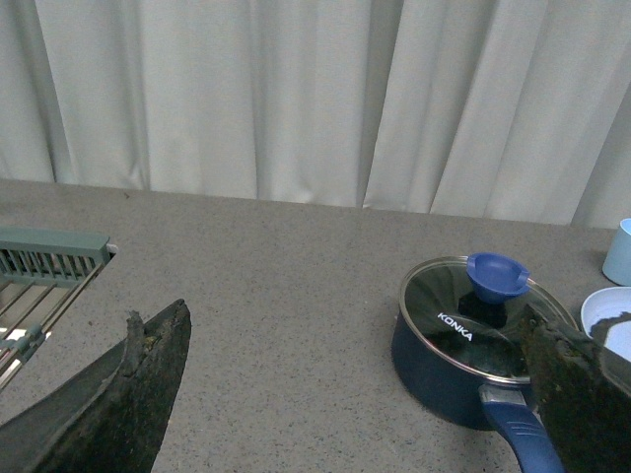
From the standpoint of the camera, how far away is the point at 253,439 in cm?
35.5

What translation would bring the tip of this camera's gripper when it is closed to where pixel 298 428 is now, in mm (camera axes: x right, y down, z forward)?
(-26, 156, 266)

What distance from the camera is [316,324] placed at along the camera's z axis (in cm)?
47.7

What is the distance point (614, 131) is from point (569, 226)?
17.5 cm

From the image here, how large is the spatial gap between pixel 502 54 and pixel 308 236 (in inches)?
15.41

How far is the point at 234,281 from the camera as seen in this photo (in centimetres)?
53.9

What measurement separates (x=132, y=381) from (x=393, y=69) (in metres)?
0.600

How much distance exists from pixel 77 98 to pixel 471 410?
2.391 feet

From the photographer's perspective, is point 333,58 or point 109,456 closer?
point 109,456

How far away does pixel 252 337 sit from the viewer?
1.493 feet

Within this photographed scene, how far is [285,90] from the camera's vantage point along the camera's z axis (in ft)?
2.056

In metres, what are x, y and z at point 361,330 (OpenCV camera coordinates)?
(0.056, 0.106, 0.475)

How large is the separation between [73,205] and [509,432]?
723mm

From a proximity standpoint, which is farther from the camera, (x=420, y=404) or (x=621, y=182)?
(x=621, y=182)

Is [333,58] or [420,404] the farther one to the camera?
[333,58]

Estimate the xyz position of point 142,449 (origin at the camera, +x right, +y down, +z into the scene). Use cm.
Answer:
(-3.4, 4.1, 7.7)

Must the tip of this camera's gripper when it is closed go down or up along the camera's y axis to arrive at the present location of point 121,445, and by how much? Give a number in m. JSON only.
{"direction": "down", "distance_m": 0.018}

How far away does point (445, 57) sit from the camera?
59.2cm

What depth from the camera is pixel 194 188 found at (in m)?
0.736

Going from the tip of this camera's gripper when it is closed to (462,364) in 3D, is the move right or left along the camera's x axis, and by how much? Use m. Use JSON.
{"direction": "right", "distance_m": 0.115}

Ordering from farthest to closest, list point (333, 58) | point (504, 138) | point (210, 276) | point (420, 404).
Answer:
point (504, 138)
point (333, 58)
point (210, 276)
point (420, 404)

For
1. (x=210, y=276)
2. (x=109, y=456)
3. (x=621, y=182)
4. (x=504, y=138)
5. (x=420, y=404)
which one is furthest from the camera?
(x=621, y=182)

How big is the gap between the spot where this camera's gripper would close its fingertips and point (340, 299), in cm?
42.3

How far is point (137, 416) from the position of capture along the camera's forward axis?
0.075 metres

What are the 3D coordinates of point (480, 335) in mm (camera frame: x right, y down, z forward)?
(150, 84, 355)

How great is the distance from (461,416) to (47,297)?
0.587 metres

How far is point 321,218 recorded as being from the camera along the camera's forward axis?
0.693 meters
